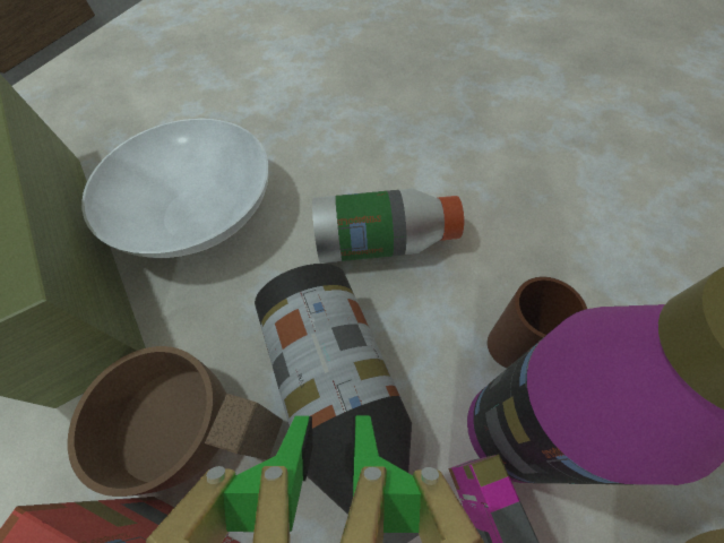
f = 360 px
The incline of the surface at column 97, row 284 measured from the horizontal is 90°.
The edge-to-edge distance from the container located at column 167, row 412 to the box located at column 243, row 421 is 1 cm.
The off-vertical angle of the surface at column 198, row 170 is 55°.
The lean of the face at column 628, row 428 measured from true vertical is 23°.
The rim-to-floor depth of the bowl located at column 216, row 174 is 4 cm.
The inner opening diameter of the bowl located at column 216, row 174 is 12 cm.
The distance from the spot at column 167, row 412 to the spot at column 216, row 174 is 18 cm.
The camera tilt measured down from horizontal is 60°.
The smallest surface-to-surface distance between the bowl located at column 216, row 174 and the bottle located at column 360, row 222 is 3 cm.
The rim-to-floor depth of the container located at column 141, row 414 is 3 cm.
